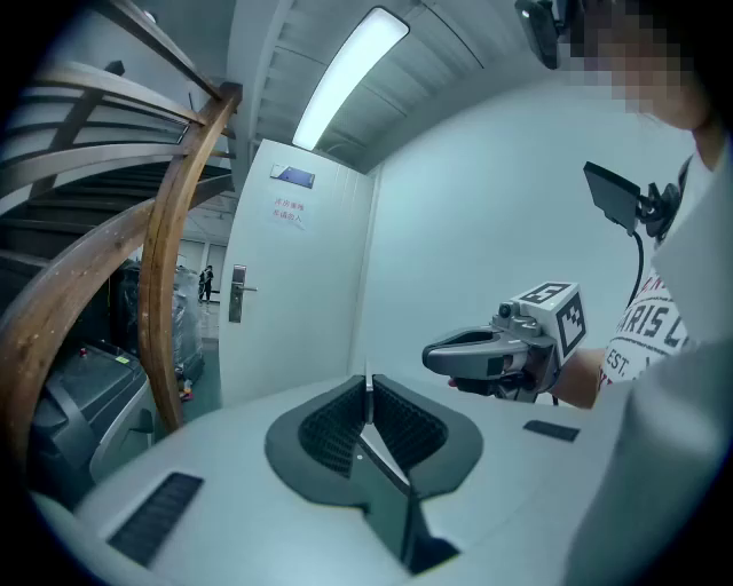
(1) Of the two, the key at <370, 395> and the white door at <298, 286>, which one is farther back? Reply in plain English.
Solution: The white door is further away.
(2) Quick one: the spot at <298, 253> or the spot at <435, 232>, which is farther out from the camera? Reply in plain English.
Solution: The spot at <298, 253>, by depth.
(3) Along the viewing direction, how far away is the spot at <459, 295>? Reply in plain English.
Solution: Roughly 691 mm.
